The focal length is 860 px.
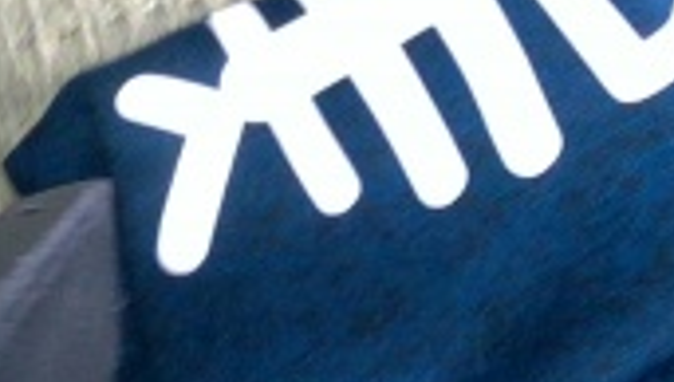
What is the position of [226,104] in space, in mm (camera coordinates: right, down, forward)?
(-22, -17, 171)

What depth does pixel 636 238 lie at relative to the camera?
0.167 meters

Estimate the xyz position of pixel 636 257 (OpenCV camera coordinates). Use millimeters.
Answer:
(59, 13, 166)

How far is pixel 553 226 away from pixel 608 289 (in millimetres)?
16

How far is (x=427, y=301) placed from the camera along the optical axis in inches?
6.56

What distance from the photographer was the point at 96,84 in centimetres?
17.3

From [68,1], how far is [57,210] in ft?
0.489

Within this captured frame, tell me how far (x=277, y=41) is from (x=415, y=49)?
0.028 m

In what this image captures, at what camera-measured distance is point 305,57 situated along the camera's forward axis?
173mm

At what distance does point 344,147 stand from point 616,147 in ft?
0.179

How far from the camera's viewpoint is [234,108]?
0.170 metres

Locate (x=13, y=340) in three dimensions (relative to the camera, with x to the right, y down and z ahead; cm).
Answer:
(-2.7, 1.3, 7.2)

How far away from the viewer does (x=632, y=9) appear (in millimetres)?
178

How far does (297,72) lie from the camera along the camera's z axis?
6.79 inches

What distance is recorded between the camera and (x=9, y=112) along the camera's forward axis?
8.34 inches

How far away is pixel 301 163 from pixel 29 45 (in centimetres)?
9.1

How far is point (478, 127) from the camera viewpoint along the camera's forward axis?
6.75 inches
